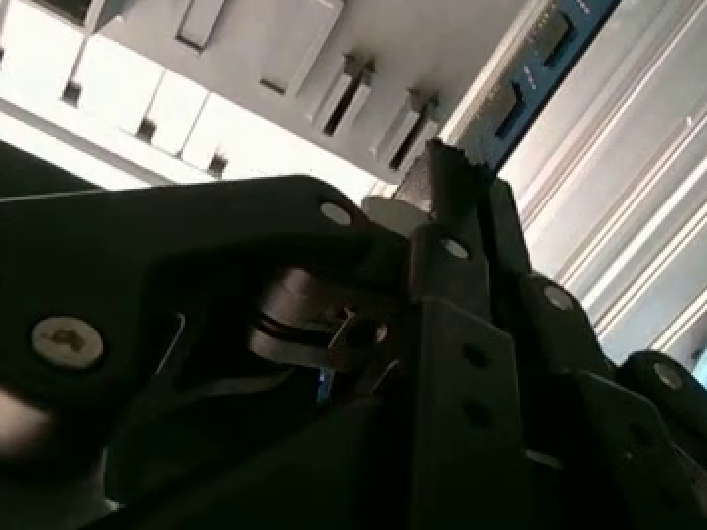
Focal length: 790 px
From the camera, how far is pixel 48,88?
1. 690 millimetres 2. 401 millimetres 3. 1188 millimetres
2
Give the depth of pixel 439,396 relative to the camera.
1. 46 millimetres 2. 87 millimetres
2
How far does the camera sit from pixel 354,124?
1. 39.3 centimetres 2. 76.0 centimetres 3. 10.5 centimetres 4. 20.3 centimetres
1
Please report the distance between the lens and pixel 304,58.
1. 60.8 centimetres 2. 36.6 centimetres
2
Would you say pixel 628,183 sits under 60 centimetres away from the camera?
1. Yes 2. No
1
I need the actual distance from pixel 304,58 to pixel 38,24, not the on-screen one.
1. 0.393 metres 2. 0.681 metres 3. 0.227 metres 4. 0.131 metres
4
